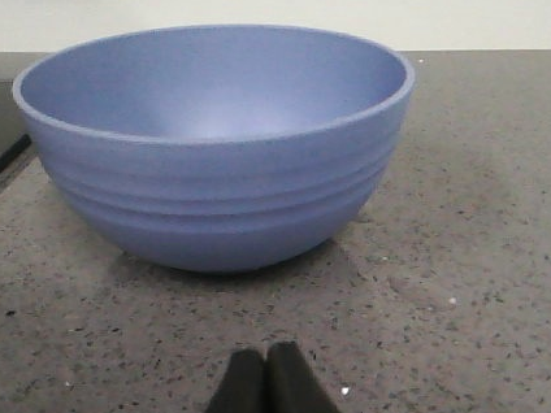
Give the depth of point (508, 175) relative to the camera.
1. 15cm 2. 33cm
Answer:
2.
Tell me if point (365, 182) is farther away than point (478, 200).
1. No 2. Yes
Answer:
1.
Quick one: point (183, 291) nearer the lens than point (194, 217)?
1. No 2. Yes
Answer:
1.
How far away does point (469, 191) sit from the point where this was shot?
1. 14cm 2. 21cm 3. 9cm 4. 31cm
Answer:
4.
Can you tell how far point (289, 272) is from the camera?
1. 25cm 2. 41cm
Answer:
1.
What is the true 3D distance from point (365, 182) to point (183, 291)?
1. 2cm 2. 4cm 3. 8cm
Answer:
3.
